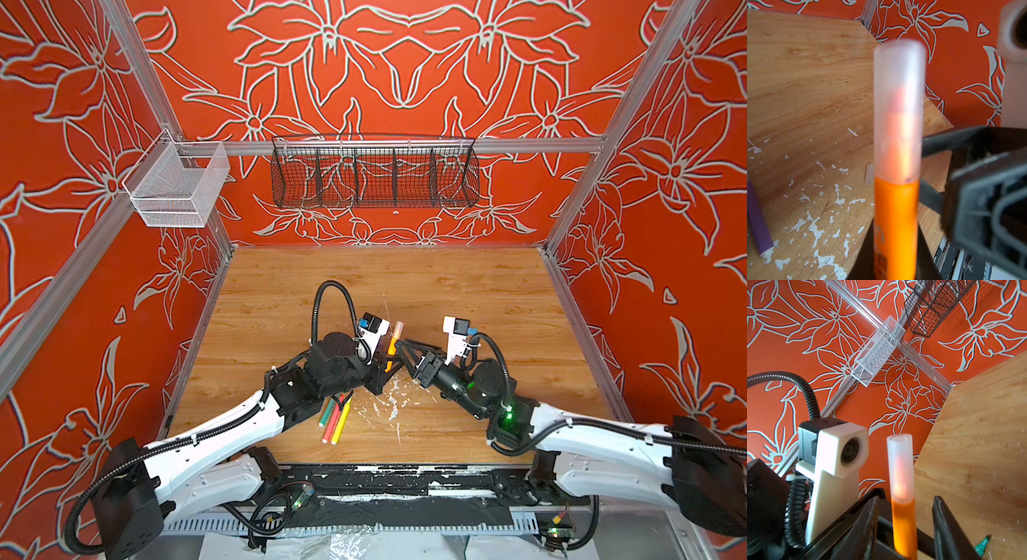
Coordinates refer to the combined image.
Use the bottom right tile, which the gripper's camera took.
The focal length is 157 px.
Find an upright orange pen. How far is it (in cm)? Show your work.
Position in the image: (904, 527)
Opposite edges: (890, 498), (915, 496)
Size in the image = sqrt((915 - 890)**2 + (498 - 496)**2) = 25 px
Real size ~ 1.5 cm
Depth = focal length * real size / size in the image = 157 * 1.5 / 25 = 9.4 cm
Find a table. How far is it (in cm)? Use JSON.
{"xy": [1002, 425], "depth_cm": 41.0}
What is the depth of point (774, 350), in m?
0.598
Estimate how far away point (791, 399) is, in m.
0.596
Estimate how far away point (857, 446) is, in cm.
12.1
